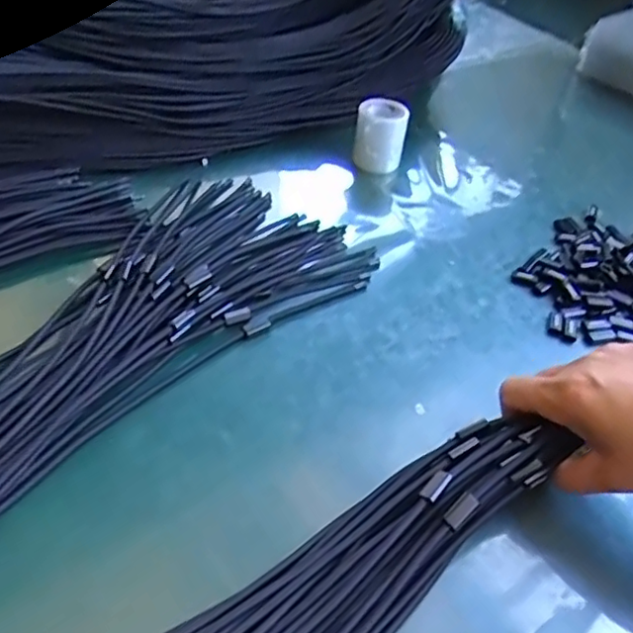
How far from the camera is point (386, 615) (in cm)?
29.8

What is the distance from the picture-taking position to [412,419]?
1.280 feet

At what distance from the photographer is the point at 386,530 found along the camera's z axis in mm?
313

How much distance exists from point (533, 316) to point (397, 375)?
12.4cm

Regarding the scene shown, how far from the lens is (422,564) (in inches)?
12.18

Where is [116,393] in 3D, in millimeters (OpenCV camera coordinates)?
(-118, 45, 374)

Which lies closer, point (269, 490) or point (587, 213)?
point (269, 490)

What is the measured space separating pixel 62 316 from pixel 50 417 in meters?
0.076

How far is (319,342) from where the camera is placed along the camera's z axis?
430 millimetres

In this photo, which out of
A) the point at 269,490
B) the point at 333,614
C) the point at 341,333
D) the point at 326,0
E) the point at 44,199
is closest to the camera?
the point at 333,614

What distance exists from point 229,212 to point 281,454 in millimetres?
235

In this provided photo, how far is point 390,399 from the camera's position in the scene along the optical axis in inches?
15.85

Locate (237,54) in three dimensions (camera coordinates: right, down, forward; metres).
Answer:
(-0.073, -0.243, 0.592)

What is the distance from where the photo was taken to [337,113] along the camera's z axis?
63.5cm

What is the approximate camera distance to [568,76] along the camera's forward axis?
0.794 metres

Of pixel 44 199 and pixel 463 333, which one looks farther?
pixel 44 199

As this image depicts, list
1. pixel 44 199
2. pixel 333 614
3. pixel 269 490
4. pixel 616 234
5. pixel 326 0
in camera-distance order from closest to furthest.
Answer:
1. pixel 333 614
2. pixel 269 490
3. pixel 44 199
4. pixel 616 234
5. pixel 326 0

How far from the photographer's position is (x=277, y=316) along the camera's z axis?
44.0 cm

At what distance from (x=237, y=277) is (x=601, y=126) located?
521mm

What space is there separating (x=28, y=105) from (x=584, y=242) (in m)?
0.472

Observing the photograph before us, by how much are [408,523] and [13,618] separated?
190 millimetres

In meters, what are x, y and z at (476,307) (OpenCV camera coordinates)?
(0.118, -0.007, 0.470)
